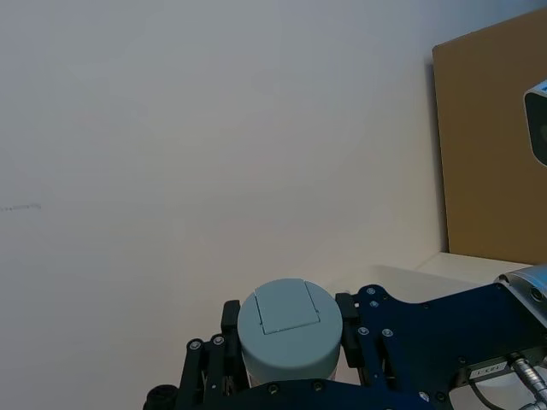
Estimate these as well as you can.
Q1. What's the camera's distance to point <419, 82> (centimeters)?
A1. 79 centimetres

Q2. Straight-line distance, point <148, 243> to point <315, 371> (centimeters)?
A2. 33 centimetres

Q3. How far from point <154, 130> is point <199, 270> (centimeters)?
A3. 20 centimetres

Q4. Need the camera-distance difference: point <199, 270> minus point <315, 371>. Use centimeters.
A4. 32 centimetres

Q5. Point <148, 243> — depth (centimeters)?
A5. 43 centimetres

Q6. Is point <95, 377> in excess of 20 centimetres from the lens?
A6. yes

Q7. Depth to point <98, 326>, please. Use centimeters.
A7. 39 centimetres

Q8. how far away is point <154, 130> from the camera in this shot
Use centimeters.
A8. 43 centimetres

